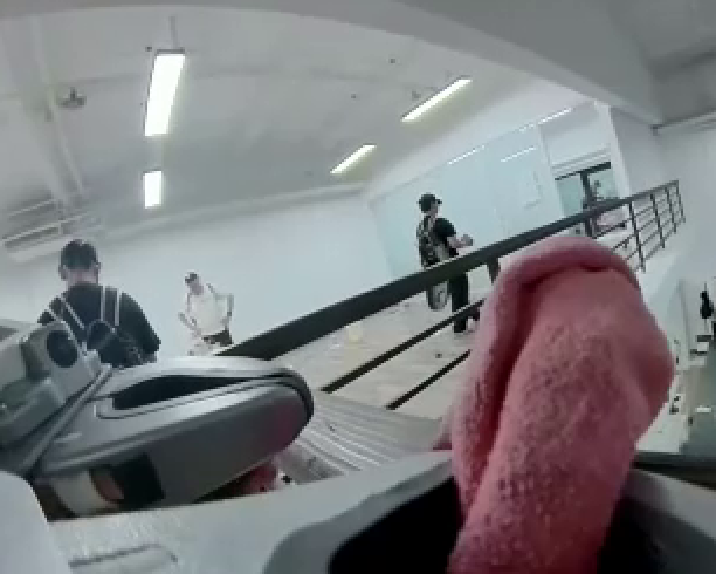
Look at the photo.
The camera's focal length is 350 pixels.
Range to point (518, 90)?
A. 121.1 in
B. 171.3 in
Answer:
B
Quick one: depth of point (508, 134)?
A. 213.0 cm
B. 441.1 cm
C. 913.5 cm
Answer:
B
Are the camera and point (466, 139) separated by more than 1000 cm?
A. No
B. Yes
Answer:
A
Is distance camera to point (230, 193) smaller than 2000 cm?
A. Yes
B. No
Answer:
A
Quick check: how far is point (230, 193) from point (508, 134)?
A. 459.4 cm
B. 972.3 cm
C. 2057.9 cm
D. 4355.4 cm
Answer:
A
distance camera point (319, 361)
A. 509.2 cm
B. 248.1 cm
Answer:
A
